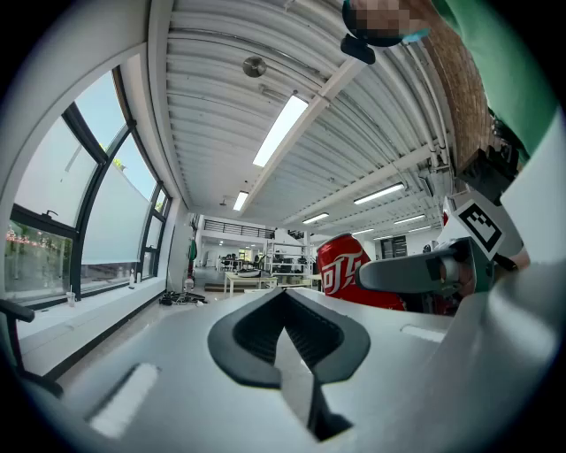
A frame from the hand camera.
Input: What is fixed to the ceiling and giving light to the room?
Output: Long white light fixtures
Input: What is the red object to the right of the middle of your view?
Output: It's a red drink can with white lettering.
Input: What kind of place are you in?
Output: A large indoor workspace
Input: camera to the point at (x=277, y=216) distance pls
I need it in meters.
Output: 5.31 m.
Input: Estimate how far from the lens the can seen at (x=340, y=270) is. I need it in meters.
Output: 0.14 m.
